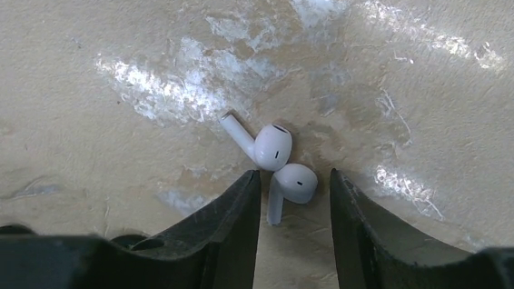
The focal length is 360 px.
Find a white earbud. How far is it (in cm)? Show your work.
Location: (293, 184)
Endpoints: (273, 174), (294, 202)
Size in pixels = sqrt((294 - 273)^2 + (202 - 174)^2) = 35 px
Actual size ≈ 1.5 cm
Distance = focal length * actual size / size in pixels = 360 * 1.5 / 35 = 15.4 cm
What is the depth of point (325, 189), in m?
0.154
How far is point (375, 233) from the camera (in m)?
0.082
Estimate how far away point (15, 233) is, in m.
0.167
